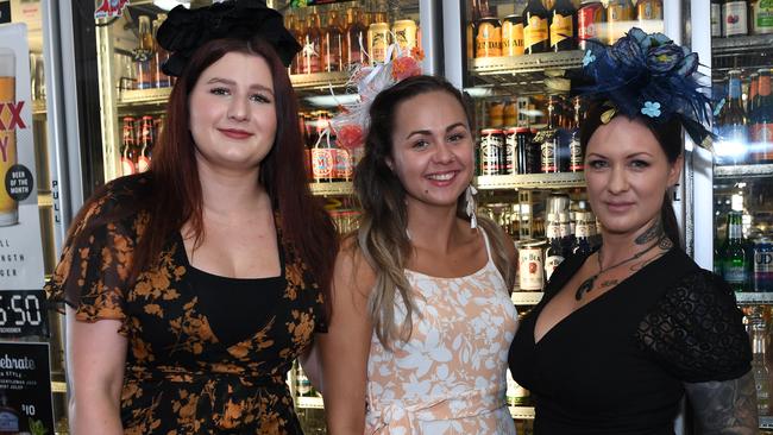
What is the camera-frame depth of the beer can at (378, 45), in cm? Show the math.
Opposite edges: (378, 22), (378, 62)
Physical size across the line of sight: about 17.0 cm
Size in pixels = 62 - 22 = 40 px
Focal length: about 710 px
Depth = focal length * physical size / size in pixels = 710 * 17.0 / 40 = 301.8 cm
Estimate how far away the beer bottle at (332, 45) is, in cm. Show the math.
Opposite edges: (332, 11), (332, 71)
Physical size across the line of sight: about 27.3 cm
Size in pixels = 71 - 11 = 60 px
Depth = focal length * physical size / size in pixels = 710 * 27.3 / 60 = 323.1 cm
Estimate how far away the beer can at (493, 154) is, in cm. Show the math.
Opposite edges: (491, 128), (491, 175)
Physical size across the line of sight: about 19.5 cm
Size in pixels = 175 - 128 = 47 px
Depth = focal length * physical size / size in pixels = 710 * 19.5 / 47 = 294.6 cm
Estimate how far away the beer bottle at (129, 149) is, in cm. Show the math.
Opposite edges: (127, 116), (129, 174)
Physical size across the line of sight: about 26.8 cm
Size in pixels = sqrt((129 - 127)^2 + (174 - 116)^2) = 58 px
Depth = focal length * physical size / size in pixels = 710 * 26.8 / 58 = 328.1 cm
